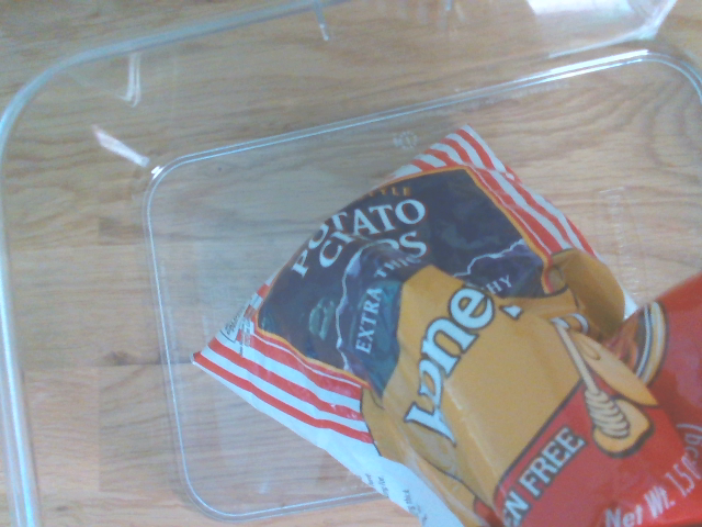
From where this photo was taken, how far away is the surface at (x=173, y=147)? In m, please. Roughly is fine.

Depth: 0.30 m.

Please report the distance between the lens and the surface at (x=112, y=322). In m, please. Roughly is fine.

Approximately 0.30 m.

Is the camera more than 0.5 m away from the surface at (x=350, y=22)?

no

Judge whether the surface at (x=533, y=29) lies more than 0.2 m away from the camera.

yes

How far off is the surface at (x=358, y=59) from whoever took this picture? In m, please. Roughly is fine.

About 0.29 m.

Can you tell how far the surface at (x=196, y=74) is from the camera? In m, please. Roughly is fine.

Estimated at 0.30 m.

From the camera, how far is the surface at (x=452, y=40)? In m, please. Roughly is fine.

About 0.29 m.

